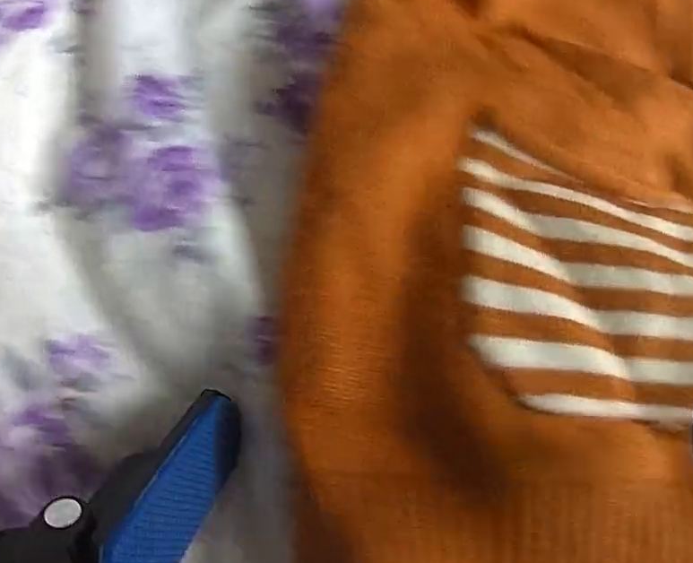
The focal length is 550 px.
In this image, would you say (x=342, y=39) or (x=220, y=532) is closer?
(x=220, y=532)

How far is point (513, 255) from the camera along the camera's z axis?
0.13m

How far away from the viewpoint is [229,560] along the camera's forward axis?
101 mm

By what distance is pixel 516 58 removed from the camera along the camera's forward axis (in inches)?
6.32

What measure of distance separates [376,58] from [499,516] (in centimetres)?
12.2

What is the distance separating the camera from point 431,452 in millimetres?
113

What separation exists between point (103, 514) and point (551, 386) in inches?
3.83

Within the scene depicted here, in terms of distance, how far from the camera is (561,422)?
0.383 feet

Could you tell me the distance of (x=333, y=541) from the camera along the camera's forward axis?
104 mm

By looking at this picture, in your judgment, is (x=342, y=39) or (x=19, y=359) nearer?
(x=19, y=359)

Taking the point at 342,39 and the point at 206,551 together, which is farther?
the point at 342,39

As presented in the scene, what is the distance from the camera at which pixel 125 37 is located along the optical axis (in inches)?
4.90

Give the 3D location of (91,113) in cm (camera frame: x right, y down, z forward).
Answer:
(-6.1, -3.7, 11.5)

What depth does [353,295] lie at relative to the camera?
4.76 inches

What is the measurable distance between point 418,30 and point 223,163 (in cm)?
7.6

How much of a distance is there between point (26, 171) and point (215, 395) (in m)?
0.06

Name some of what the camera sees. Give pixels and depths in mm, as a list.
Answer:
- orange knit cardigan [519, 157]: 145 mm

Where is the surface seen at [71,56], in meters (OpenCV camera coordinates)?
(-0.071, -0.052, 0.116)
